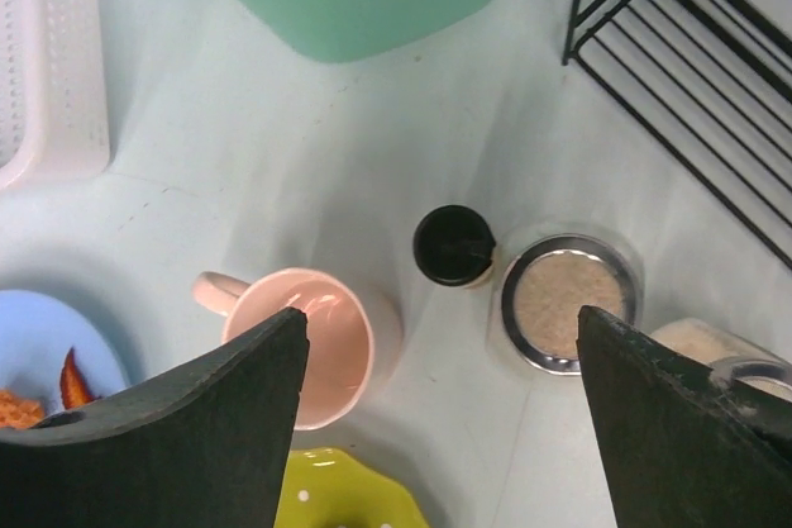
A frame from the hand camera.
<question>left or right: which way does the blue plate @ (1, 341) go to reach the black-lidded jar?</question>
<answer>right</answer>
<question>To put the blue plate @ (1, 341) where the mug is, should it go right or left in the photo?</question>
<answer>right</answer>
<question>Toward the blue plate @ (1, 341), does the black-lidded jar need to move up or down in the image?</question>
<answer>down</answer>
<question>To get the black-lidded jar to the mug, which way does it have to go in the frame: down or up?</question>
<answer>down</answer>
<question>Would carrying the blue plate @ (1, 341) to the black-lidded jar move it farther from the camera or closer to the camera?</question>
<answer>closer</answer>
